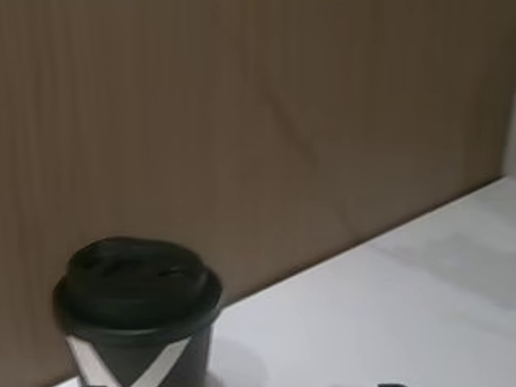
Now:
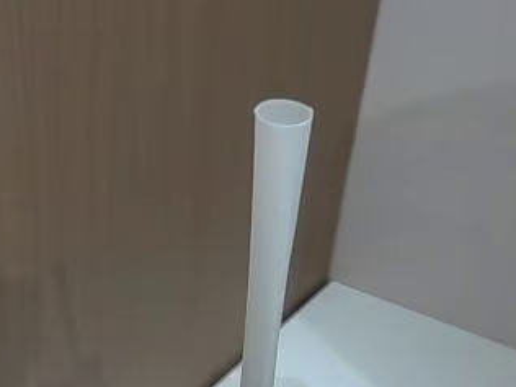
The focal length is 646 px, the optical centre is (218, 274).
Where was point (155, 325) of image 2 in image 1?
[403, 130]
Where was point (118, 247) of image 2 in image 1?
[368, 33]
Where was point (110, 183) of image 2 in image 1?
out of view
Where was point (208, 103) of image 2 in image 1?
out of view
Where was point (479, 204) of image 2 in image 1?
out of view
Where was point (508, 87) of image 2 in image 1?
out of view
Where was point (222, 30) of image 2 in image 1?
out of view
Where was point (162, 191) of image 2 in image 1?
out of view
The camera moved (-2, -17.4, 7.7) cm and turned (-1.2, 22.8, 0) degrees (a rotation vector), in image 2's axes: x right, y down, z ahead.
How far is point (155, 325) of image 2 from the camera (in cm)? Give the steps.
In image 1: (403, 130)
Lens distortion: small
Corrected for the turn = (403, 130) rotated by (1.2, -22.8, 0) degrees = (141, 120)
Disparity in y = 120 - 325 = -205 px
Pixels from centre = 120 - 274 = -154 px
Depth = (focal length * move down - pixels from centre * move ahead) / disparity = (646 * (-17.4) - (-154) * 7.7) / (-205) = (-11240.4 - (-1185.8)) / (-205) = -10054.6 / (-205) = 49.0 cm
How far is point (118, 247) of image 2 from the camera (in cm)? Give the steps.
In image 1: (368, 33)
Lens distortion: small
Corrected for the turn = (368, 33) rotated by (1.2, -22.8, 0) degrees = (107, 20)
Disparity in y = 20 - 247 = -227 px
Pixels from centre = 20 - 274 = -254 px
Depth = (focal length * move down - pixels from centre * move ahead) / disparity = (646 * (-17.4) - (-254) * 7.7) / (-227) = (-11240.4 - (-1955.8)) / (-227) = -9284.6 / (-227) = 40.9 cm
